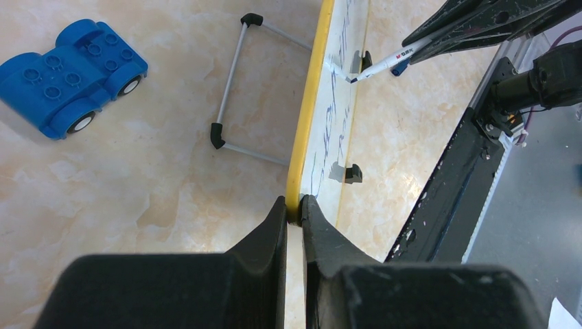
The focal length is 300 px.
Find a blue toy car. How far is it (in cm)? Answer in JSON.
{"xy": [59, 85], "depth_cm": 20.8}
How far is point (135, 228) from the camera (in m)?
0.251
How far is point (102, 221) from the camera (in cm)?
24.0
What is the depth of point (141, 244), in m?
0.251
